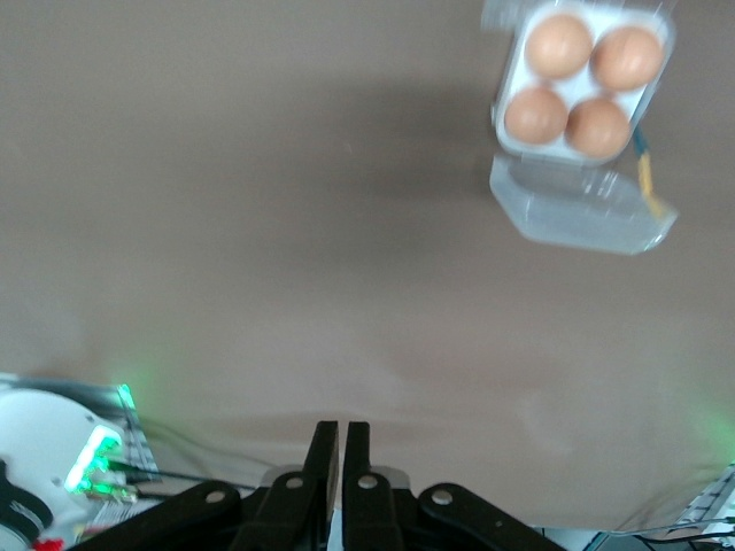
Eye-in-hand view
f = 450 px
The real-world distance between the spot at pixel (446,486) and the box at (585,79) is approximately 12.1 in.
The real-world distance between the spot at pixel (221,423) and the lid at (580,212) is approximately 20.4 in.
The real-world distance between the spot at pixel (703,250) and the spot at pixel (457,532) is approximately 17.9 in.
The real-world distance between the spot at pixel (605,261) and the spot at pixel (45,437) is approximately 26.0 in.
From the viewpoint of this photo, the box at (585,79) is 12.3 in away.
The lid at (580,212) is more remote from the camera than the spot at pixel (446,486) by 6.1 in.
